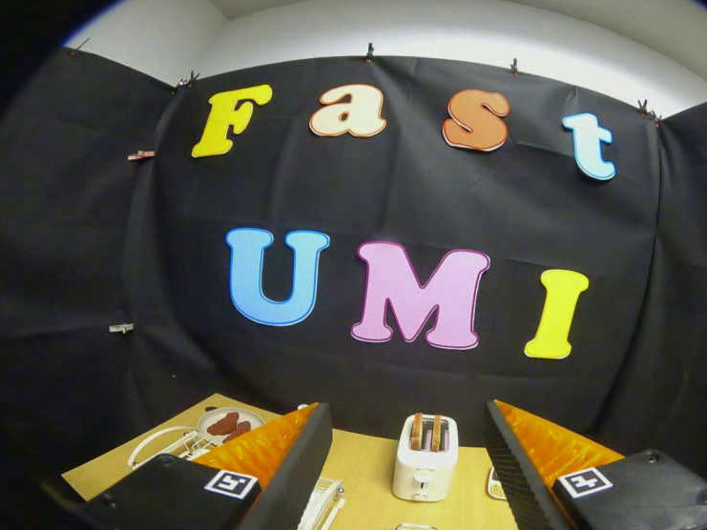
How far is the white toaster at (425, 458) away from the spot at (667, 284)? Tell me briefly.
It comes to 94.7 centimetres.
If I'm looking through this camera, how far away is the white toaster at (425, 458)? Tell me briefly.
I'd say 46.6 centimetres.
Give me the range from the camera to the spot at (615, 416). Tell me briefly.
It's 63.8 centimetres away.
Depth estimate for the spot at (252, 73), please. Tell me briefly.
Looks like 94.3 centimetres.
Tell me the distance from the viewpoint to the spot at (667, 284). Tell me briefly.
About 61.0 centimetres from the camera.
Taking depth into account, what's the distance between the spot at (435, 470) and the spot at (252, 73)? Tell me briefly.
~147.9 centimetres
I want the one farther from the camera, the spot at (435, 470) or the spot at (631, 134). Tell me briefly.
The spot at (631, 134), I'd say.
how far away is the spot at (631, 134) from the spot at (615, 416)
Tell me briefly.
It comes to 115.4 centimetres.
